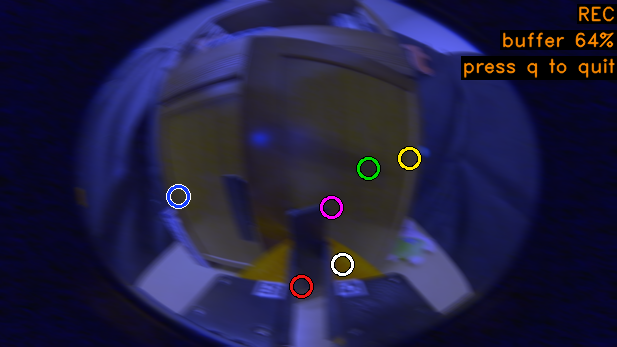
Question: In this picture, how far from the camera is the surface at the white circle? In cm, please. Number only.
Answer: 9.0

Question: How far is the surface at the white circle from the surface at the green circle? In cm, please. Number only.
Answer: 9.7

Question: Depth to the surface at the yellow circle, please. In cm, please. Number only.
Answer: 14.3

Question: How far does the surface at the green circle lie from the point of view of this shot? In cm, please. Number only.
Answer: 13.6

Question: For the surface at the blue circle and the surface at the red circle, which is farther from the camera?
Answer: surface at the blue circle

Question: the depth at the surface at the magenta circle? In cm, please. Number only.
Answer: 14.3

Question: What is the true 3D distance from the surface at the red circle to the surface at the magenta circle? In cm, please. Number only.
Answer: 10.4

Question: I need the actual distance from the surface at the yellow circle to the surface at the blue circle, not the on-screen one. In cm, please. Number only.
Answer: 29.3

